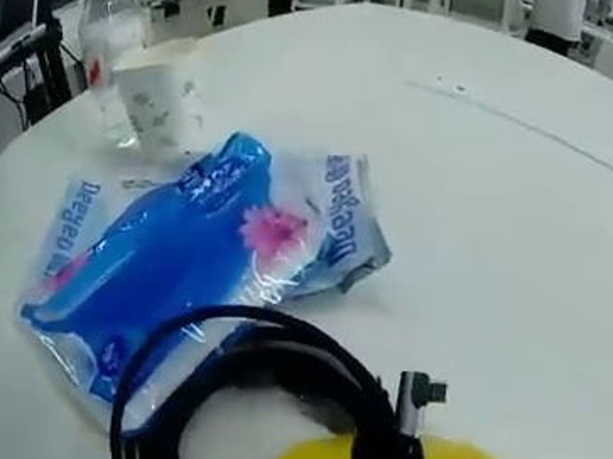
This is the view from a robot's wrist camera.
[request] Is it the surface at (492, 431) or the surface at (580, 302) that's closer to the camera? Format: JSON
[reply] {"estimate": "surface at (492, 431)"}
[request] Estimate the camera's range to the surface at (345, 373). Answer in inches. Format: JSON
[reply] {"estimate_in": 4.9}
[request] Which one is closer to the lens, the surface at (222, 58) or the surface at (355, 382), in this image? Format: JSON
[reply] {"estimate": "surface at (355, 382)"}
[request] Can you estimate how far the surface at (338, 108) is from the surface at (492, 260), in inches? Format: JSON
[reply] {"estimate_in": 8.1}
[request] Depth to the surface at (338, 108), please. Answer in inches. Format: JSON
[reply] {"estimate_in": 12.6}
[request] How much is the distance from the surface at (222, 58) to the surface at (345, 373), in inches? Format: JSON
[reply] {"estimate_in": 19.5}
